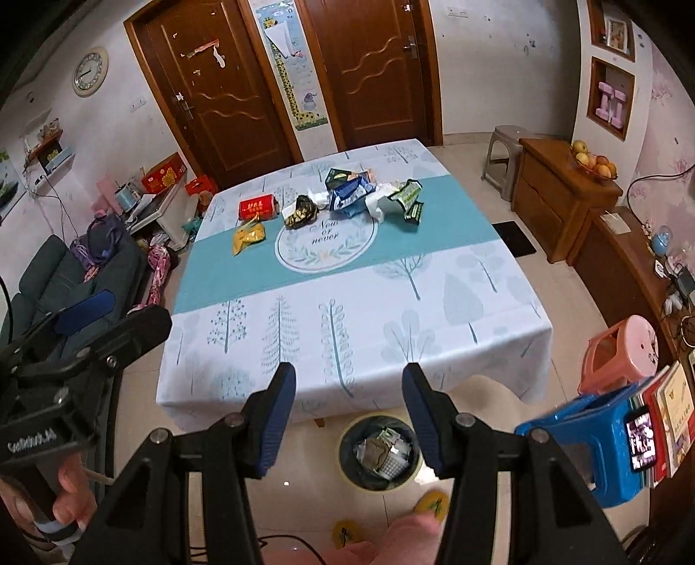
Question: At which pixel can you see a wooden cabinet, and how far away, in meters?
Answer: (x=560, y=195), 0.9 meters

Question: please estimate depth for the surface at (x=143, y=229)
A rough figure will do.
Answer: 1.7 meters

Question: Find a pale tile floor and give the pixel.
Answer: (x=487, y=204)

Question: Depth ordering question: the surface at (x=276, y=238) in front of the surface at (x=144, y=223) relative to the camera?
Answer: yes

